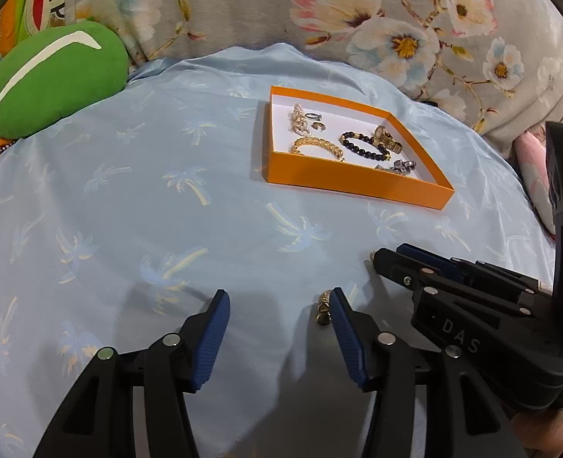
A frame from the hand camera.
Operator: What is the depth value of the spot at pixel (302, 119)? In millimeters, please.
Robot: 283
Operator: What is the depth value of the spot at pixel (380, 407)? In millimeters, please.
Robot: 45
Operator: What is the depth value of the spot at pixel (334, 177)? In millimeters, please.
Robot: 200
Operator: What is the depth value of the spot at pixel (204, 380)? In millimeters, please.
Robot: 68
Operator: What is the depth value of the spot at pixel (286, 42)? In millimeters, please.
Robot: 393
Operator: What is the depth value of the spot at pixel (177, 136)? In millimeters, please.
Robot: 233
